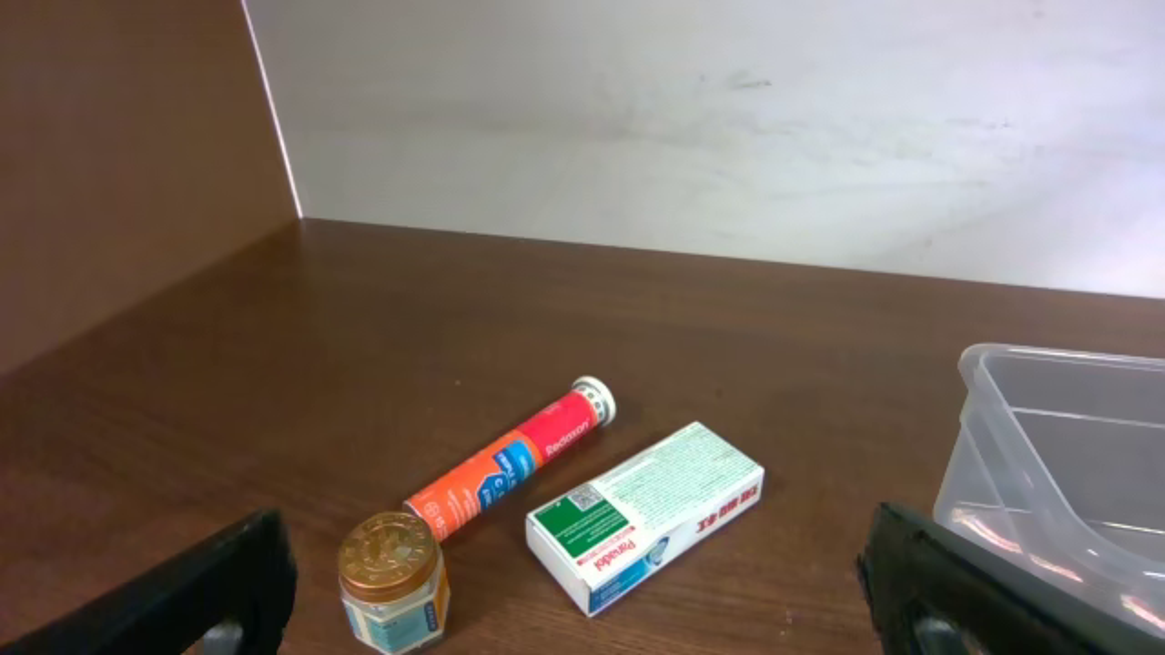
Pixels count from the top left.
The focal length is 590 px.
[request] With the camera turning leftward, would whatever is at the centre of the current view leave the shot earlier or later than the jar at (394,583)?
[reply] earlier
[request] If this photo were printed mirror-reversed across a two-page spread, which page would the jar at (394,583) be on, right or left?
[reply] right
